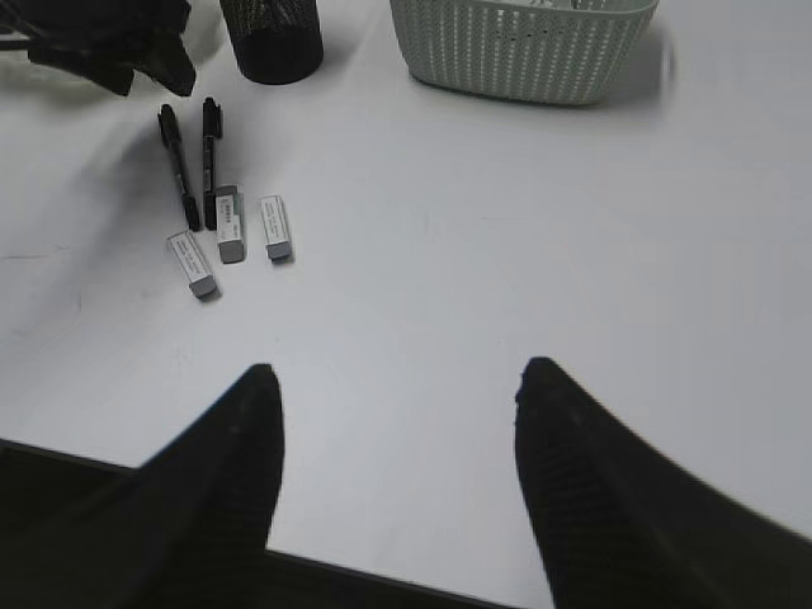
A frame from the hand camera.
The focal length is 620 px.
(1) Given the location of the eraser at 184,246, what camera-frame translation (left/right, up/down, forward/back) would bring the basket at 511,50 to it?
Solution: 22.6 cm left; 14.8 cm down; 4.6 cm back
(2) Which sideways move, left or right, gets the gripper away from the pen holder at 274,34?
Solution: Right
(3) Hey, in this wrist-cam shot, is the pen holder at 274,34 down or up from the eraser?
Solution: Up
